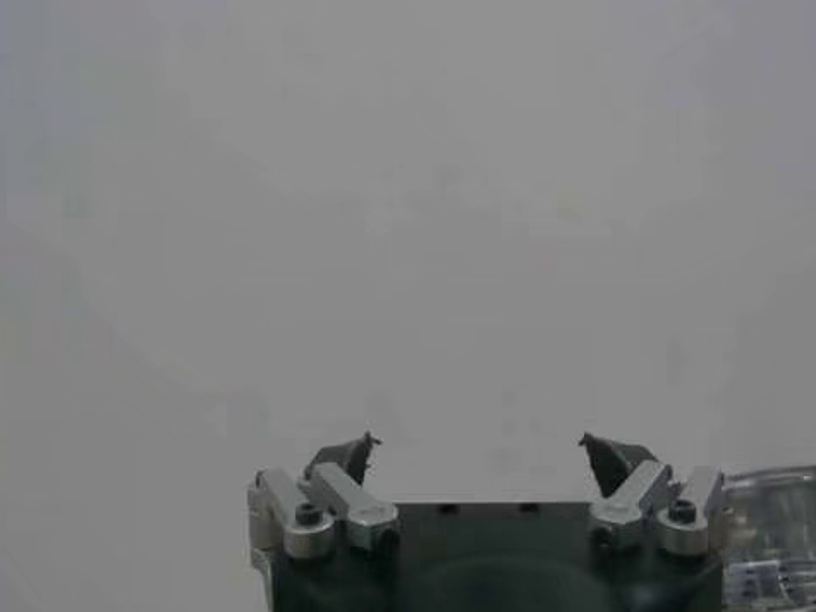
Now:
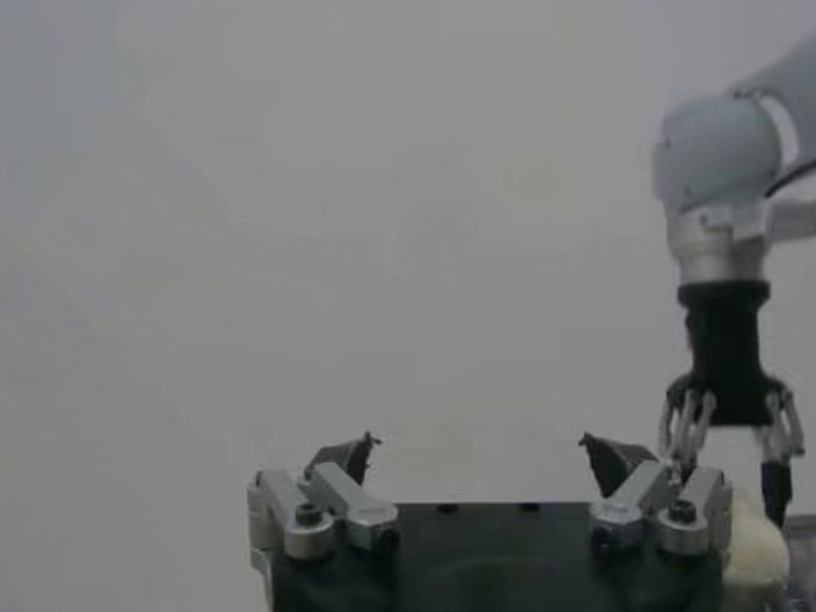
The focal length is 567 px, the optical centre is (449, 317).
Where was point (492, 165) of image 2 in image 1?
[477, 131]
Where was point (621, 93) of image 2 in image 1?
[607, 57]
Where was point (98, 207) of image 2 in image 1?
[76, 173]
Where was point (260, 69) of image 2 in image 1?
[240, 31]
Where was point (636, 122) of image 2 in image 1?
[622, 87]
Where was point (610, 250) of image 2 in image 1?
[597, 216]
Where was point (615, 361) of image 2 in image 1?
[602, 327]
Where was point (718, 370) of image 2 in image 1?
moved
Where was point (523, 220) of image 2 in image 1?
[509, 186]
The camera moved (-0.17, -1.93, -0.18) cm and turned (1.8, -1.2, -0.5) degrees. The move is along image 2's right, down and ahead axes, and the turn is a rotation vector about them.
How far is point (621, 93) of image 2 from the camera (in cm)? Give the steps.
In image 1: (607, 57)
Lens distortion: small
Without the rotation = (607, 57) rotated by (-1.8, 1.2, 0.5) degrees = (620, 78)
Parallax in y = 78 − 93 = -15 px
Pixels from centre = 78 − 317 = -239 px
Depth = (focal length × move down − pixels from centre × move ahead) / parallax = (567 × (-1.93) − (-239) × (-0.18)) / (-15) = (-1094.31 − 43.02) / (-15) = -1137.33 / (-15) = 75.8 cm
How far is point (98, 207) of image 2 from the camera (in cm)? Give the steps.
In image 1: (76, 173)
Lens distortion: small
Without the rotation = (76, 173) rotated by (-1.8, 1.2, 0.5) degrees = (97, 190)
Parallax in y = 190 − 207 = -17 px
Pixels from centre = 190 − 317 = -127 px
Depth = (focal length × move down − pixels from centre × move ahead) / parallax = (567 × (-1.93) − (-127) × (-0.18)) / (-17) = (-1094.31 − 22.86) / (-17) = -1117.17 / (-17) = 65.7 cm
